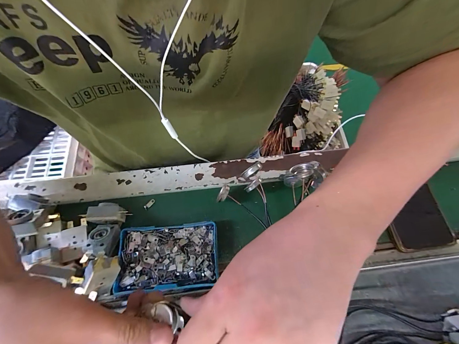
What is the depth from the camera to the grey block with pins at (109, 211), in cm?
27.3
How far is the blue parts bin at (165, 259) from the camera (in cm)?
25.4
